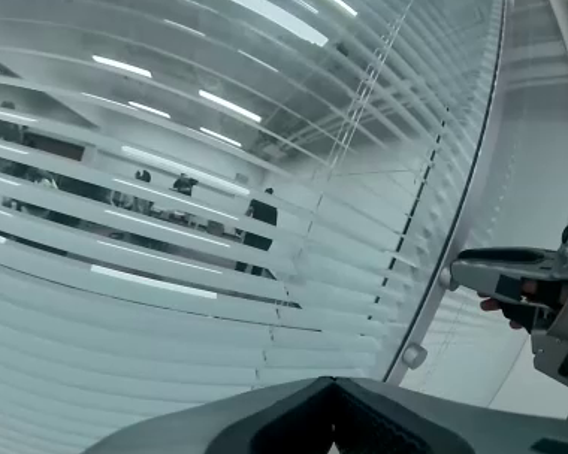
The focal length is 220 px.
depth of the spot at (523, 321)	14.0cm
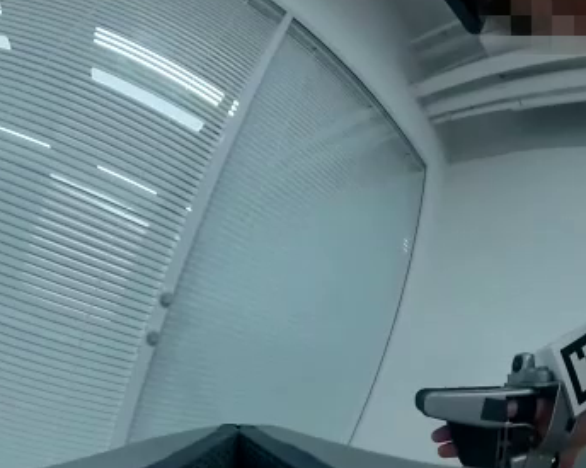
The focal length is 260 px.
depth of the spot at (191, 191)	78.3cm
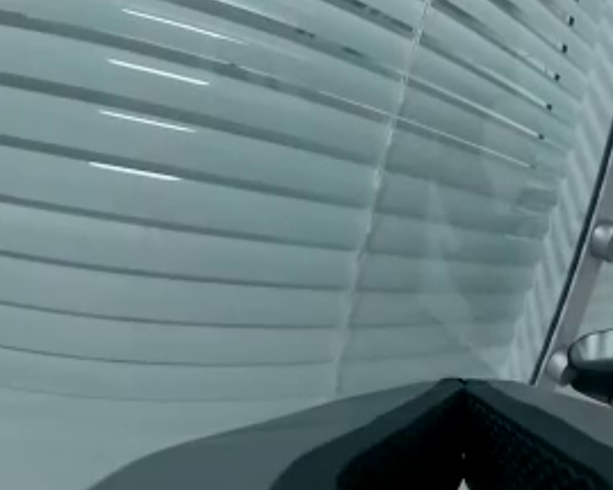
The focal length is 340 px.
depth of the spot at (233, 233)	20.2cm
